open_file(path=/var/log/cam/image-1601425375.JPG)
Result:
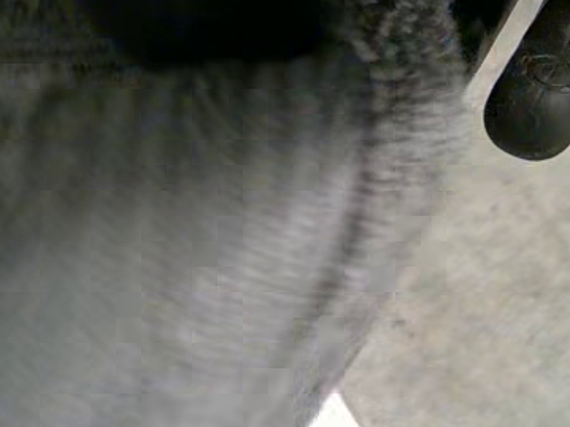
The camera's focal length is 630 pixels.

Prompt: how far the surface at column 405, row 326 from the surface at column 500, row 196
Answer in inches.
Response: 7.0 in.

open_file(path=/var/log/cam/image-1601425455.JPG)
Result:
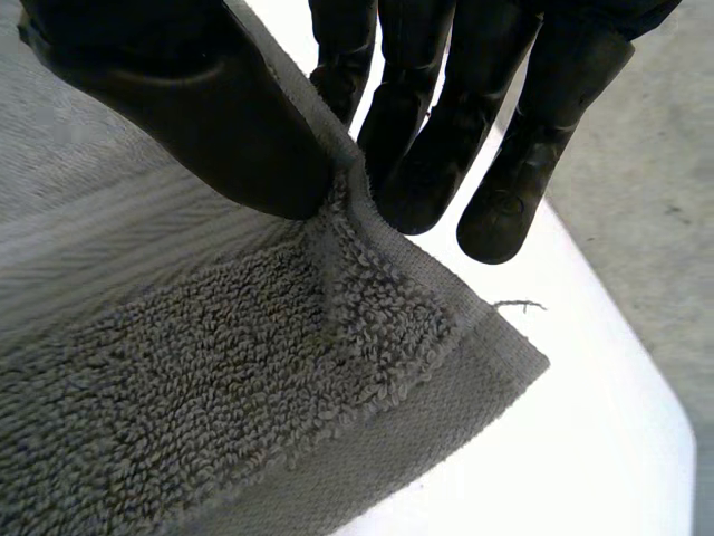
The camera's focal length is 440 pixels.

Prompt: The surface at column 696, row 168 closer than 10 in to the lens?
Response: No.

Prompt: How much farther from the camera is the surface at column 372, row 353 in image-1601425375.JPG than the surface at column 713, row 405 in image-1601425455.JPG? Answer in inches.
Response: 7.8 in.

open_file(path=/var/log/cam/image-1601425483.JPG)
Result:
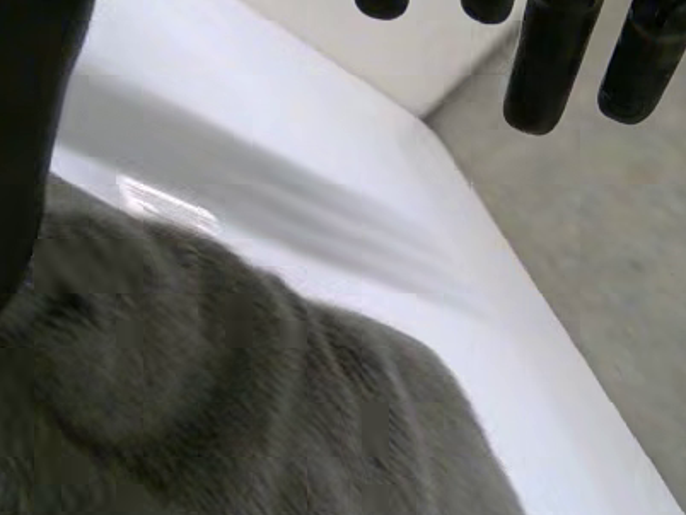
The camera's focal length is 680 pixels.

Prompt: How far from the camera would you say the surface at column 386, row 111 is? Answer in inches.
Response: 32.0 in.

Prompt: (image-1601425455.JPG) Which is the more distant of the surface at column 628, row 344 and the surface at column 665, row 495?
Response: The surface at column 628, row 344.

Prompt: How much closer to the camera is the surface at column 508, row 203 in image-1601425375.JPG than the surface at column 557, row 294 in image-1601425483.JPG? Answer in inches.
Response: 4.6 in.

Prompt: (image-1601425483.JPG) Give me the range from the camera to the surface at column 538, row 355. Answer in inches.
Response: 24.3 in.

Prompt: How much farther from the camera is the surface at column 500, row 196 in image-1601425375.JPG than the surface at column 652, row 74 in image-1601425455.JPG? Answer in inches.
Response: 6.3 in.

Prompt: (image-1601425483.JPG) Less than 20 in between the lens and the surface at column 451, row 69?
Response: No.

